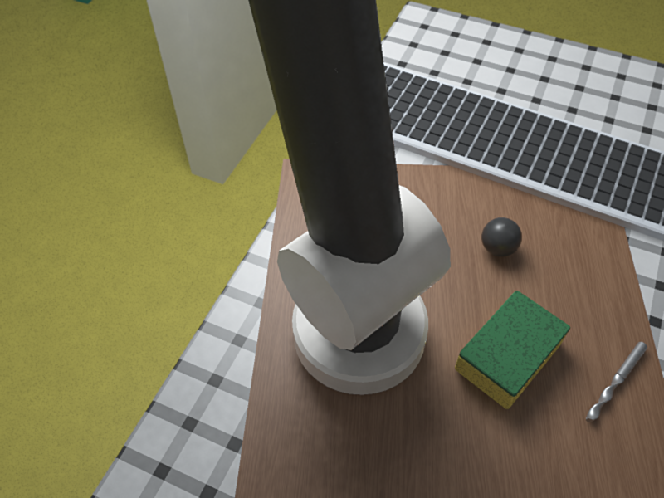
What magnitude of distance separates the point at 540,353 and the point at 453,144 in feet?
0.977

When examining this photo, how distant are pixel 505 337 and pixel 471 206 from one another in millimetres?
194

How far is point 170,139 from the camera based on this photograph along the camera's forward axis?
2.017 metres

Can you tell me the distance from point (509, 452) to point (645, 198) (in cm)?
34.7

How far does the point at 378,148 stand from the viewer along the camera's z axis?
44.2cm

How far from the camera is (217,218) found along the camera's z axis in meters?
1.828

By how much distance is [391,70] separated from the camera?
2.868ft

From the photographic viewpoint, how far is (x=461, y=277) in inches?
27.37

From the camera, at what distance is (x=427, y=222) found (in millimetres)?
527

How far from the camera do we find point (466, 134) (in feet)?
2.626

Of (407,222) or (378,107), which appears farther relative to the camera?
(407,222)

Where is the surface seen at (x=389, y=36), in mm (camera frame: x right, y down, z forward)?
(84, -311, 946)

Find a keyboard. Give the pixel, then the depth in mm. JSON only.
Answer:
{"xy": [529, 150], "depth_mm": 784}

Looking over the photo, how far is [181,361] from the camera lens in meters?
0.639

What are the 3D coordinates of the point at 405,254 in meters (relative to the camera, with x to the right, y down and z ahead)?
(0.058, 0.004, 0.514)

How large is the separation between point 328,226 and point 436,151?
1.147 ft

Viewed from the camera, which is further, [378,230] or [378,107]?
[378,230]

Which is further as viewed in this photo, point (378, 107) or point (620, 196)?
point (620, 196)
